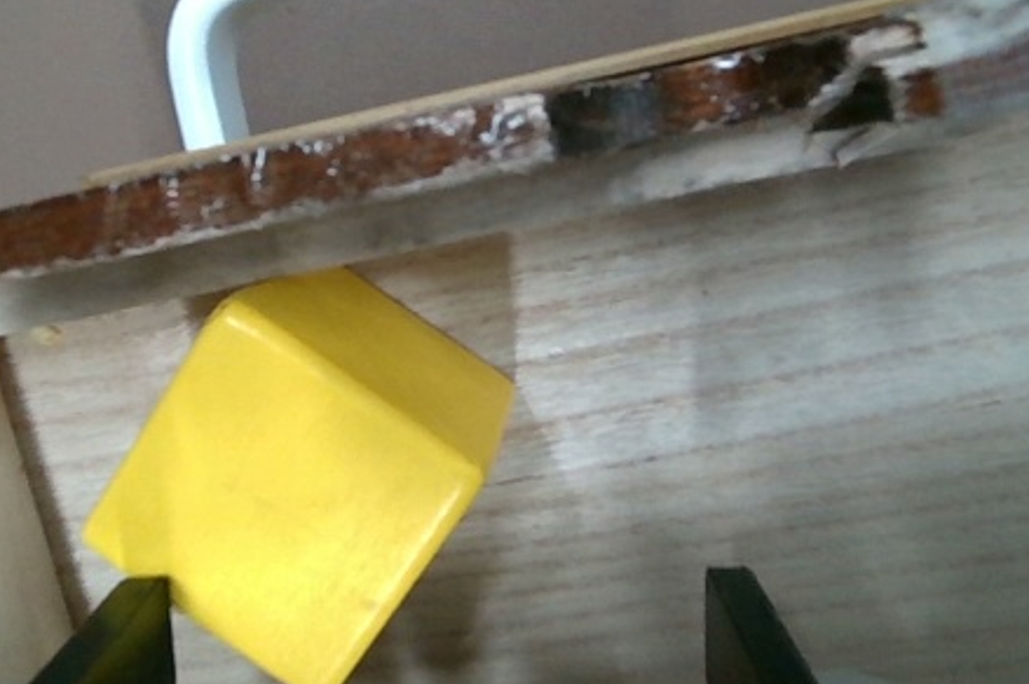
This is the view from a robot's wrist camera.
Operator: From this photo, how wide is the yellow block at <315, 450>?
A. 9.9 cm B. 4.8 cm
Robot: B
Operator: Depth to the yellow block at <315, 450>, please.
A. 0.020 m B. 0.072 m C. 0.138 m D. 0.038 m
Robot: C
